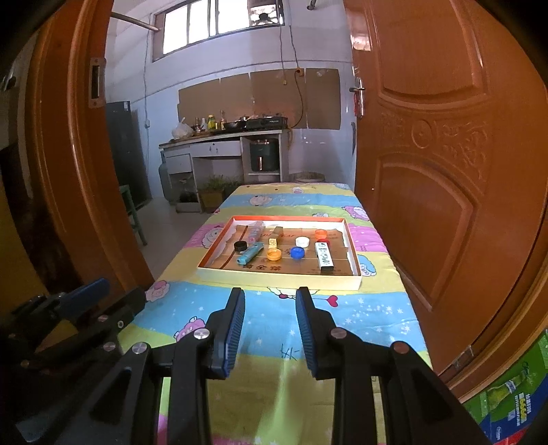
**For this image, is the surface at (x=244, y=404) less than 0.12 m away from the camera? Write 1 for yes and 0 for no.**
0

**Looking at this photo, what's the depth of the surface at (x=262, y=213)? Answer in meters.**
0.649 m.

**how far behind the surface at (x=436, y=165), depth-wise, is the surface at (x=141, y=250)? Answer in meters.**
1.085 m.

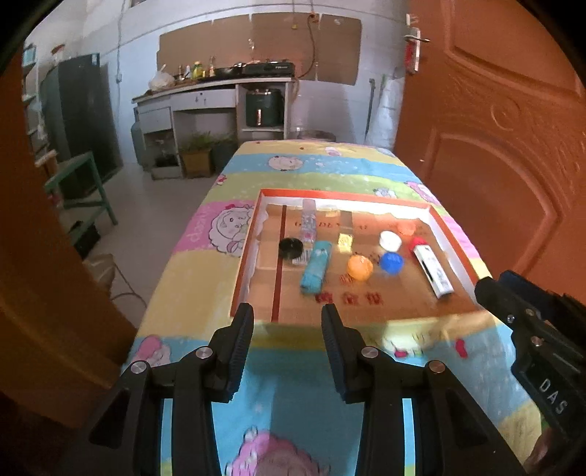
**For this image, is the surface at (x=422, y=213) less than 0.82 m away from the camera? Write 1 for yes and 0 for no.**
1

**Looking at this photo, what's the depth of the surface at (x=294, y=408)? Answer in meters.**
0.154 m.

